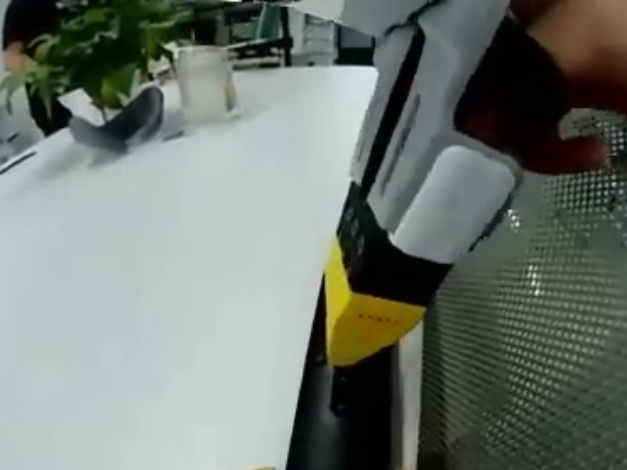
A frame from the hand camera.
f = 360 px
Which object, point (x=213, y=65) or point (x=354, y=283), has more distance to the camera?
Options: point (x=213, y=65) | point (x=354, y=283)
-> point (x=213, y=65)
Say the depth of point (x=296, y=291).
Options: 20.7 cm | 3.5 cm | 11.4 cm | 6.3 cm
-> 20.7 cm
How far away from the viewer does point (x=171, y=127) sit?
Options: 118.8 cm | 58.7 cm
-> 58.7 cm
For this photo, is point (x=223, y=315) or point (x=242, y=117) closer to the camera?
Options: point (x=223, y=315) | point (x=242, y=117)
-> point (x=223, y=315)
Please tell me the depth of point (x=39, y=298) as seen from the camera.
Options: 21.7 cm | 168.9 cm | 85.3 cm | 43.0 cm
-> 21.7 cm
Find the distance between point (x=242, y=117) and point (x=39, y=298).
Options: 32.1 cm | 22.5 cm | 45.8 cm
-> 45.8 cm
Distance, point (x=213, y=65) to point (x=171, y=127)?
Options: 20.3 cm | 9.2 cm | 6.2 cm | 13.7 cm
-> 13.7 cm
